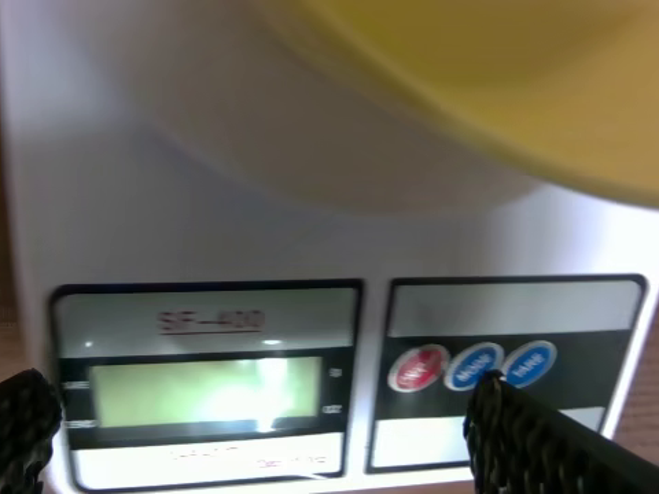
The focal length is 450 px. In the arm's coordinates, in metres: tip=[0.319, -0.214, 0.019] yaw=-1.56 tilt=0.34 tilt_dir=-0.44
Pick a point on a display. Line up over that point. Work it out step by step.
Display: at (262, 390)
Going straight down, the gripper lands at: (258, 386)
Gap right in the image ≈ 0.001 m
Gap up in the image ≈ -0.001 m
Image right, in the arm's axes = (cos(yaw), sin(yaw)) = (cos(-1.56), sin(-1.56)) = (0.011, -1.000)
Image up, in the arm's axes = (-sin(yaw), cos(yaw)) = (1.000, 0.011)
Move = gap right × image right + gap up × image up = 0.001 × (0.011, -1.000) + (-0.001) × (1.000, 0.011) = (-0.001, -0.001) m
New position = tip + move = (0.319, -0.214) + (-0.001, -0.001) = (0.318, -0.215) m
Length of the move = √((-0.001)² + (-0.001)²) = 0.001 m
Lined up before the move (within 0.02 m)? 0.001 < 0.02, so yes
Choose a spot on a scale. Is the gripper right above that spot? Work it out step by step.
Scale: at (269, 331)
Going straight down, the gripper lands at: (258, 386)
Gap right in the image ≈ 0.002 m
Gap up in the image ≈ 0.014 m
Image right, in the arm's axes = (cos(yaw), sin(yaw)) = (cos(-1.56), sin(-1.56)) = (0.011, -1.000)
Image up, in the arm's axes = (-sin(yaw), cos(yaw)) = (1.000, 0.011)
Move = gap right × image right + gap up × image up = 0.002 × (0.011, -1.000) + 0.014 × (1.000, 0.011) = (0.014, -0.002) m
New position = tip + move = (0.319, -0.214) + (0.014, -0.002) = (0.333, -0.216) m
Length of the move = √(0.014² + (-0.002)²) = 0.014 m
Lined up (within 0.02 m)? 0.014 < 0.02, so yes
